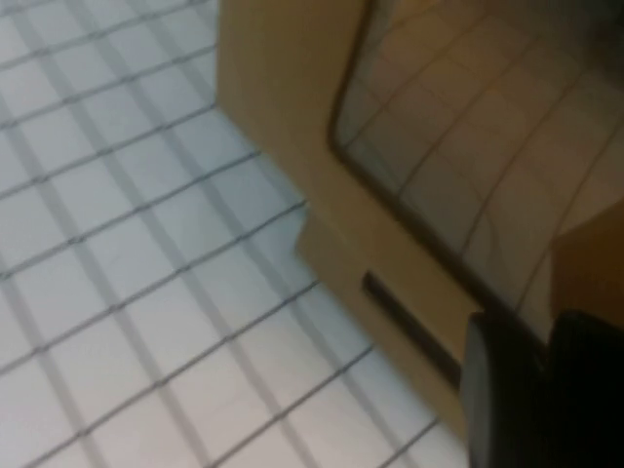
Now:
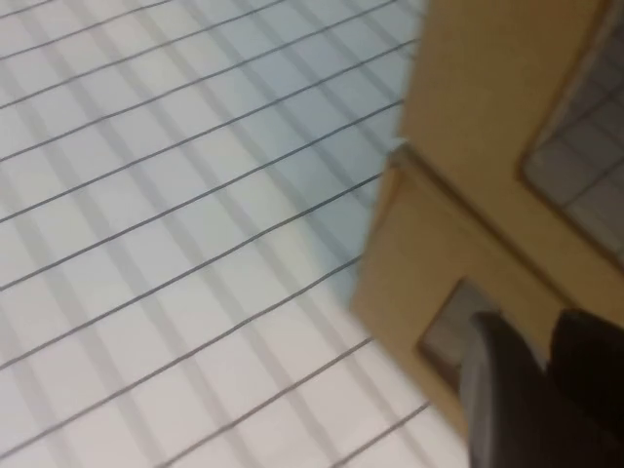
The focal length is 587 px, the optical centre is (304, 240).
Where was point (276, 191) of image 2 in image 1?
[216, 139]
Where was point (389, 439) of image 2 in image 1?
[336, 381]
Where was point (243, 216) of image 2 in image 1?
[180, 163]
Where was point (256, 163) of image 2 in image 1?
[195, 110]
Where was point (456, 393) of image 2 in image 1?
[404, 328]
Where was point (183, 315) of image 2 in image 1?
[116, 261]
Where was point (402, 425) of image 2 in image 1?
[348, 367]
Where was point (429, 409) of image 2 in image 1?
[375, 351]
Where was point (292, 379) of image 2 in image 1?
[235, 324]
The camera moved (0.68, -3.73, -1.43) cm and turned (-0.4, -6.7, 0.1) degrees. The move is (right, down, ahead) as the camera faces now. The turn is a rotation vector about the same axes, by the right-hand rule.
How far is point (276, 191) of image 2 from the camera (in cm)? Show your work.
In image 1: (216, 139)
Lens distortion: small
Corrected for the turn = (216, 139) rotated by (0.4, 6.7, -0.1) degrees = (285, 136)
Parallax in y = 136 - 191 = -55 px
Pixels from centre = 136 - 240 = -104 px
Depth = (focal length * move down - pixels from centre * move ahead) / parallax = (587 * (-3.73) - (-104) * (-1.43)) / (-55) = (-2189.51 - 148.72) / (-55) = -2338.23 / (-55) = 42.5 cm
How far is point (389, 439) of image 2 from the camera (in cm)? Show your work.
In image 1: (336, 381)
Lens distortion: small
Corrected for the turn = (336, 381) rotated by (0.4, 6.7, -0.1) degrees = (406, 378)
Parallax in y = 378 - 439 = -61 px
Pixels from centre = 378 - 240 = 138 px
Depth = (focal length * move down - pixels from centre * move ahead) / parallax = (587 * (-3.73) - 138 * (-1.43)) / (-61) = (-2189.51 - (-197.34)) / (-61) = -1992.17 / (-61) = 32.7 cm
